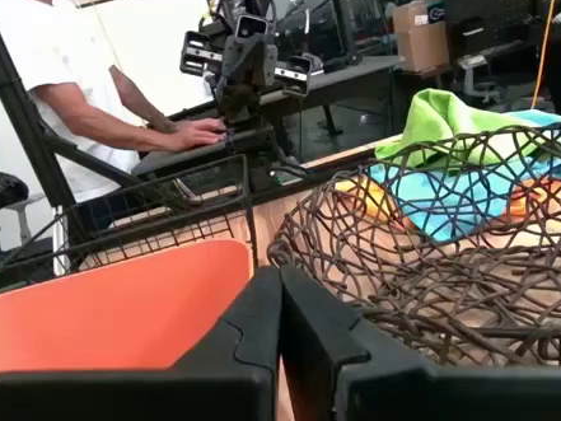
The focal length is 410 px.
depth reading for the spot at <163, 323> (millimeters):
352
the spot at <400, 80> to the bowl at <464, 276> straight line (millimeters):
2298
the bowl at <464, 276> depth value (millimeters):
399
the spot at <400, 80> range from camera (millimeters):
2483
